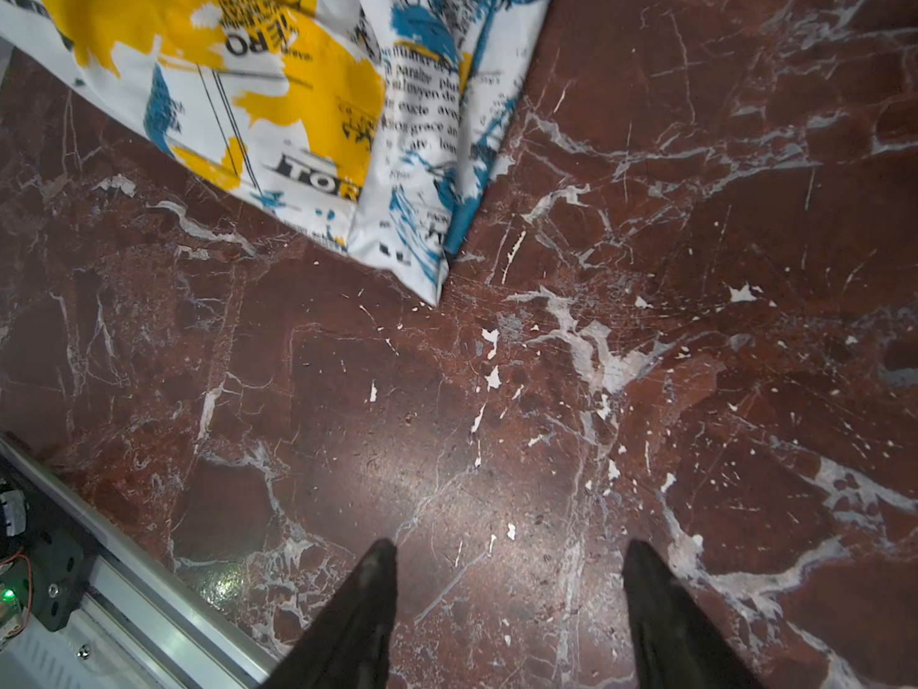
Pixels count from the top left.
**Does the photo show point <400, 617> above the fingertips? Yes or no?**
no

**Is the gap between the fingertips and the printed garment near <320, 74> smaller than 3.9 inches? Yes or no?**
no

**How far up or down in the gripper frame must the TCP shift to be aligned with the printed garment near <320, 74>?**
up: 3.8 inches

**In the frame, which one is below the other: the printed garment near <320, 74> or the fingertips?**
the fingertips

